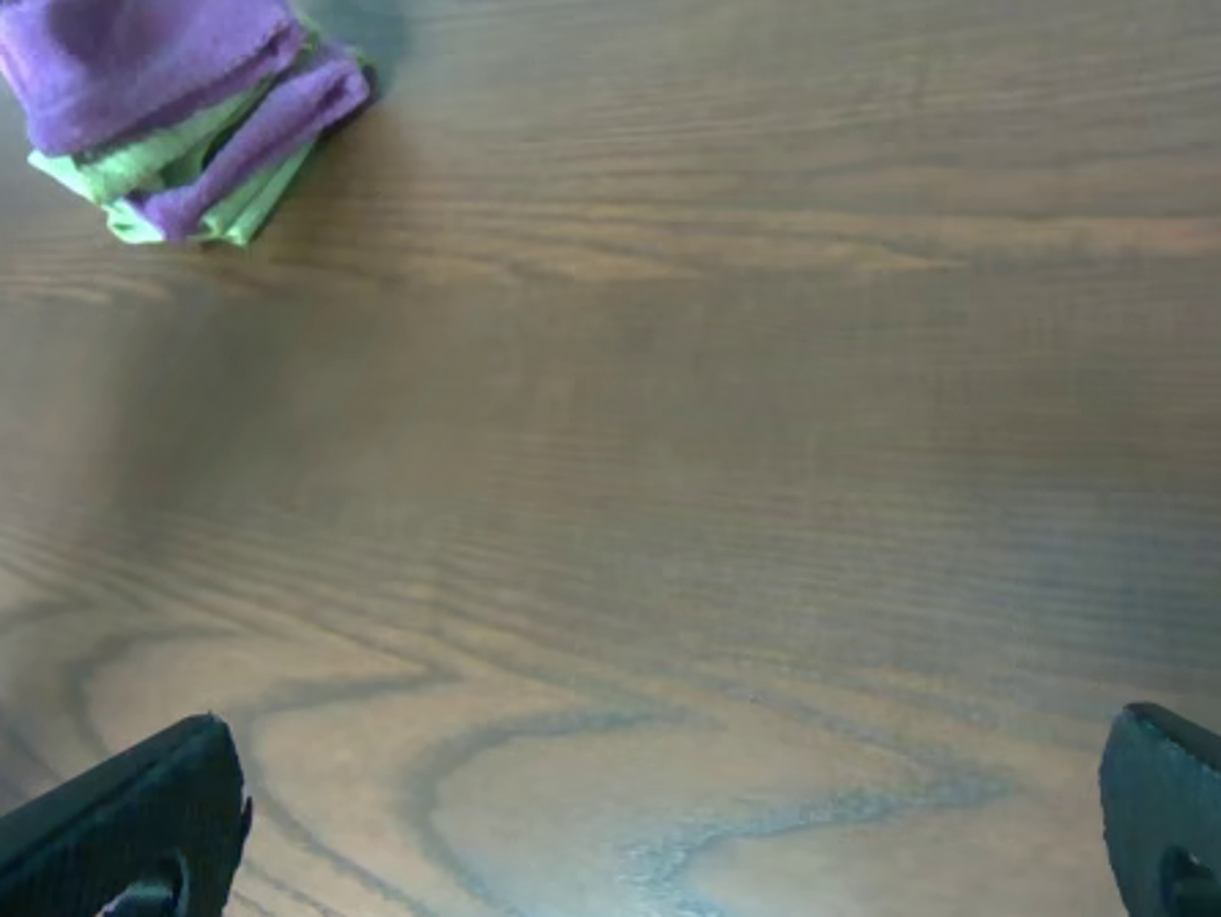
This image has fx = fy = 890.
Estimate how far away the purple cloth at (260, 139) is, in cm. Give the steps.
Physical span ≈ 14.7 cm
Edge pixels: (153, 225), (357, 64)
Span in pixels = √((357 - 153)² + (225 - 64)²) = 260 px
Depth = focal length × physical span / span in pixels = 890 × 14.7 / 260 = 50.3 cm
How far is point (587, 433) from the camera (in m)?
0.359
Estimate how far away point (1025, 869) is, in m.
0.236
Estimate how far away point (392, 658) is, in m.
0.346
